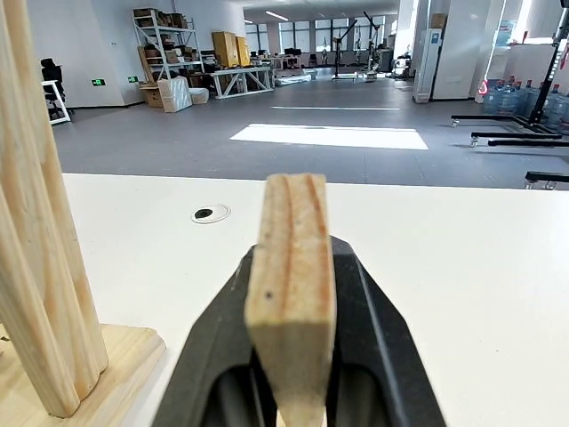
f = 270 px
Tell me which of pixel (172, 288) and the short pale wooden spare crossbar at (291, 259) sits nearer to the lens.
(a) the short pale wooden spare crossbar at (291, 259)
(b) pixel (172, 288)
a

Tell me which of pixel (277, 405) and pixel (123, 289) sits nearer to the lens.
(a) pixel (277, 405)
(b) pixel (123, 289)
a

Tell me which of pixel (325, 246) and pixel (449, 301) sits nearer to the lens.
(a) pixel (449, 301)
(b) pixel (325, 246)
b

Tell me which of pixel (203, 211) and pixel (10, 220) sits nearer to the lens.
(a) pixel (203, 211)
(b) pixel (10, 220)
b

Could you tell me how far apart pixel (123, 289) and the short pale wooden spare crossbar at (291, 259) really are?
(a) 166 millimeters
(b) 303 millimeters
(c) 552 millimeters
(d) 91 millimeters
b

